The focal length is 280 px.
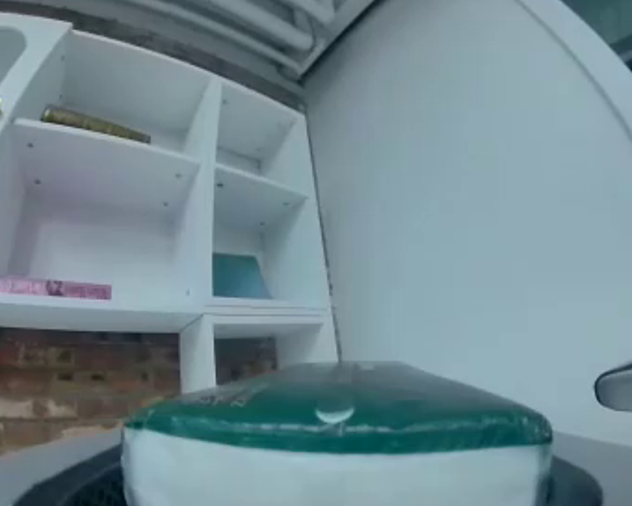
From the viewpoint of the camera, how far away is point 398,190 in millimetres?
953

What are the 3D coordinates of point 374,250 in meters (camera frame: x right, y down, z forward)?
(0.209, -0.012, 0.993)

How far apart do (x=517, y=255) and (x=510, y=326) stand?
7.10 inches

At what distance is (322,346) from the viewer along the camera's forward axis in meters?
0.606

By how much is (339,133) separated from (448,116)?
0.544 meters

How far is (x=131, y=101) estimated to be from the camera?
0.690 m

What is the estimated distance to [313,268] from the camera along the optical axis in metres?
0.686

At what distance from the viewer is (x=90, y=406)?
489 millimetres

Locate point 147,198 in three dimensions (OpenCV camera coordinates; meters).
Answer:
(-0.415, -0.143, 0.639)

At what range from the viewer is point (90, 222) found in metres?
0.593

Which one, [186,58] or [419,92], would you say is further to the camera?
[186,58]

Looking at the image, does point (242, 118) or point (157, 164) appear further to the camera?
point (242, 118)

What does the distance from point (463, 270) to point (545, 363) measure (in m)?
0.324

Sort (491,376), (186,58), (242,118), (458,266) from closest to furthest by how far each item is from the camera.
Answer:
(491,376) → (458,266) → (242,118) → (186,58)

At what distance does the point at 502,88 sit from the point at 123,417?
4.477 ft

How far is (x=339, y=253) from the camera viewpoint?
1127 mm

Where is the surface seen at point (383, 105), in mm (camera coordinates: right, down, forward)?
(271, -605, 1073)

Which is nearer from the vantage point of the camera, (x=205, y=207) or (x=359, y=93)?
(x=205, y=207)

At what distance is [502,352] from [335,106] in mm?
1264

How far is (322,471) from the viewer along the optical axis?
0.141 feet

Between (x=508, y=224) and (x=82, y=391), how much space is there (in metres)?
1.132

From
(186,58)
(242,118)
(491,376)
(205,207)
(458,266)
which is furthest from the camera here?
(186,58)

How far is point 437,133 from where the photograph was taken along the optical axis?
86.3cm
